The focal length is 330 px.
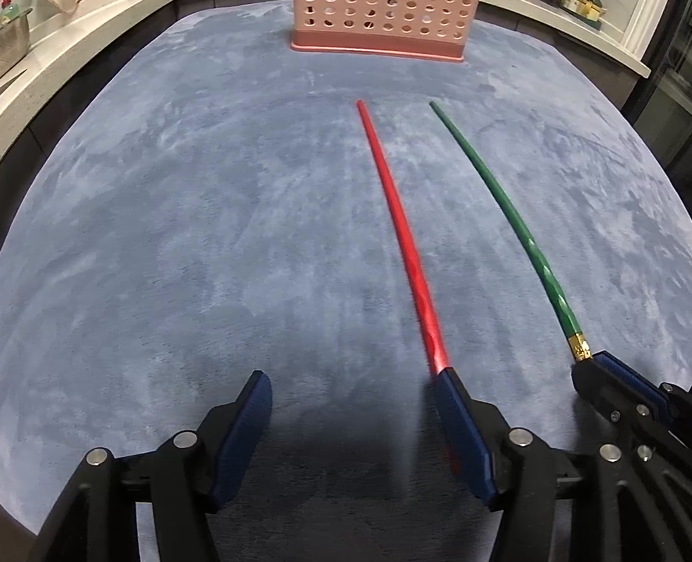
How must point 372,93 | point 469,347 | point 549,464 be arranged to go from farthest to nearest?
point 372,93
point 469,347
point 549,464

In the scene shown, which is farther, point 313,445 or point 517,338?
point 517,338

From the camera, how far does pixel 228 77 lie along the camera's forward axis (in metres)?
0.239

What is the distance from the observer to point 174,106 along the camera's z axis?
0.219 metres

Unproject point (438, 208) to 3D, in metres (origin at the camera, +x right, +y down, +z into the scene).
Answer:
(0.051, -0.041, 0.176)

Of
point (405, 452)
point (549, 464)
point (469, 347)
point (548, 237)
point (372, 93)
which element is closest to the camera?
point (549, 464)

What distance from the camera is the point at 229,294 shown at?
14.5 cm

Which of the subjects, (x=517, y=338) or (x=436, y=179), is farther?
(x=436, y=179)

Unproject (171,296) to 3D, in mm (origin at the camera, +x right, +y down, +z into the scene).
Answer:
(-85, 7, 143)

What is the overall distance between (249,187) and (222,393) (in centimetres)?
11.2

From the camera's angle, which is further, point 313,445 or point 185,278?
point 185,278

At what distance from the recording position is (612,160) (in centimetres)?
23.1

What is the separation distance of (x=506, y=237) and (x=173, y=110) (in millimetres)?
263

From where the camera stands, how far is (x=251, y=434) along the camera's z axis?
93 mm

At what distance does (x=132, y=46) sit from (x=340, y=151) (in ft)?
1.695

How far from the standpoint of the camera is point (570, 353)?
0.139 metres

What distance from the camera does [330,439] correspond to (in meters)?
0.119

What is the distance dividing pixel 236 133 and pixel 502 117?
214 millimetres

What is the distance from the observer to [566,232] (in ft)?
0.579

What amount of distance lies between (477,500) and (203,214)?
194 millimetres

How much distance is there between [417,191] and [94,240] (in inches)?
7.73

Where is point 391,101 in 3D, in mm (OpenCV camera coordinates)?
(34, -139, 225)

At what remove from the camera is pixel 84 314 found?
5.30 inches
